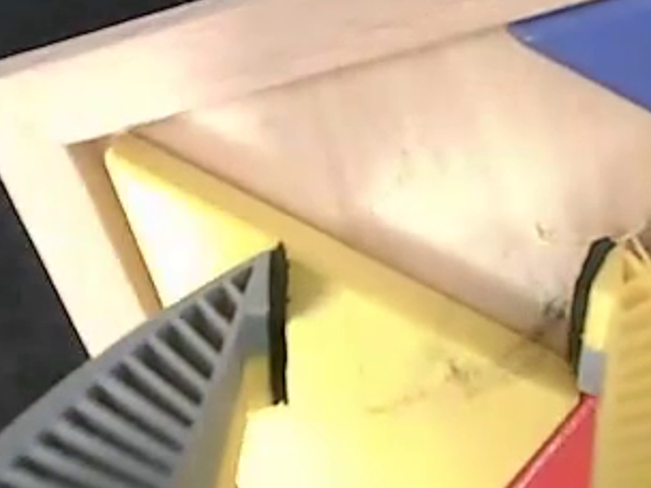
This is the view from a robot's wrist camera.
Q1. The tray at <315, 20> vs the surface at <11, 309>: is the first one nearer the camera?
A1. yes

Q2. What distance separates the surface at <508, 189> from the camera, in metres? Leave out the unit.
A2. 0.139

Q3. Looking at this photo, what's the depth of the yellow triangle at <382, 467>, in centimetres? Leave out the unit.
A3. 15.6

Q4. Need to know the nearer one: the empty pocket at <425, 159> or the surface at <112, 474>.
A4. surface at <112, 474>

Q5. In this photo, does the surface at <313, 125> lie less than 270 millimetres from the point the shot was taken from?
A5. yes

